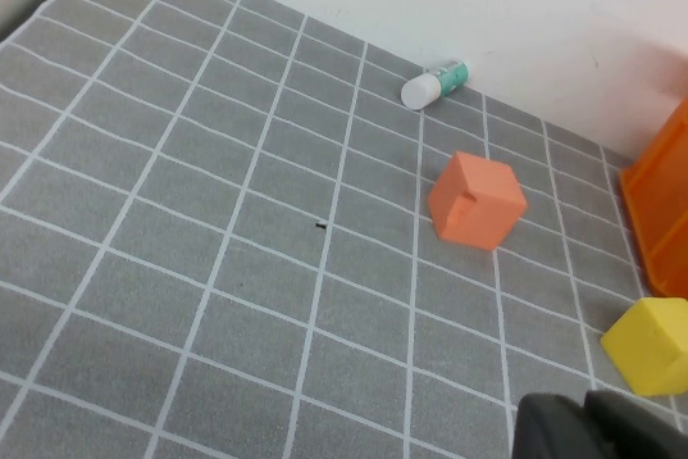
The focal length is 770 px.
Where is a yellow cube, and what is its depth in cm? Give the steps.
Location: (646, 342)
Endpoints: (644, 299), (644, 395)
Size in the image = 395 - 299 = 96 px
Real size ≈ 4.8 cm
Distance = focal length · real size / size in the image = 770 · 4.8 / 96 = 38.5 cm
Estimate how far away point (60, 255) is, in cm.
32.2
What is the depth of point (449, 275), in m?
0.409
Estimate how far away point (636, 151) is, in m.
0.595
